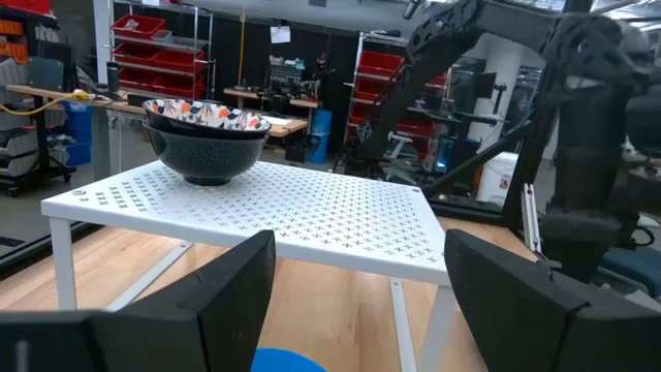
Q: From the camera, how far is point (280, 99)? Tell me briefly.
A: The camera is separated from point (280, 99) by 3.24 meters.
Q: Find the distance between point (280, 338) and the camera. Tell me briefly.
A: The camera is separated from point (280, 338) by 0.34 meters.
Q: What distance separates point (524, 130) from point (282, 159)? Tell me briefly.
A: Straight-line distance, point (524, 130) to point (282, 159): 2.41 meters.
